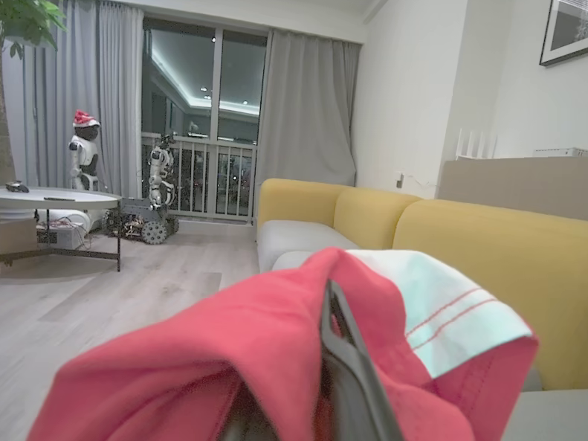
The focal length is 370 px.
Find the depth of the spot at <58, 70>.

133.0 inches from the camera.

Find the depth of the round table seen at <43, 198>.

82.8 inches from the camera.

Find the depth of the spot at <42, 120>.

132.2 inches from the camera.

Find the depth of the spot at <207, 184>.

161.5 inches from the camera.

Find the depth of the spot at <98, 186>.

138.2 inches from the camera.

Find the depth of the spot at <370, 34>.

143.6 inches from the camera.

